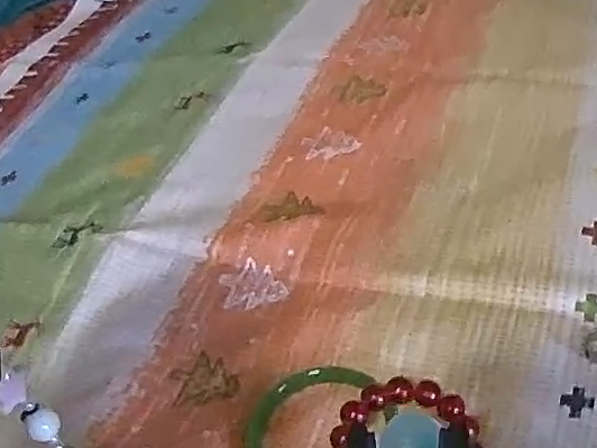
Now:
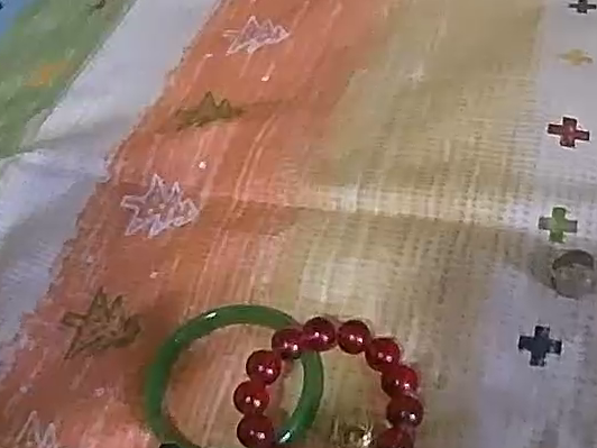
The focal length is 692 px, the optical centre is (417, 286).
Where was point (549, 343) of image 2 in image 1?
[584, 400]
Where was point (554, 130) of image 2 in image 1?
[587, 232]
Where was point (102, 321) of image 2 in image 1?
[206, 377]
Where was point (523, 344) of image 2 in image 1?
[564, 401]
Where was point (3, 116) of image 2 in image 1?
[99, 199]
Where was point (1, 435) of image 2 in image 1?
out of view
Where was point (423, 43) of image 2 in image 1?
[476, 157]
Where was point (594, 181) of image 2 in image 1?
out of view
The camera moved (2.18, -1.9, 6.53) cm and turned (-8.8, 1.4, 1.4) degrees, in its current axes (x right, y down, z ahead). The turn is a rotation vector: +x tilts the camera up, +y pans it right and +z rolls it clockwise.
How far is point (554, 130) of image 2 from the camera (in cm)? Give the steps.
Match in image 1: (587, 232)
Lens distortion: small
Corrected for the turn = (587, 232) rotated by (8.8, -1.4, -1.4) degrees = (570, 119)
Disparity in x = 570 - 554 = 16 px
Pixels from centre = 570 - 417 = 153 px
Depth = (focal length × move right - pixels from centre × move ahead) / disparity = (692 × 2.18 - 153 × 6.53) / 16 = (1508.56 - 999.09) / 16 = 509.47 / 16 = 31.8 cm
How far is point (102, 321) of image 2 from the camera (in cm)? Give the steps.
Match in image 1: (206, 377)
Lens distortion: too large to triangulate
Depth ≈ 28.9 cm
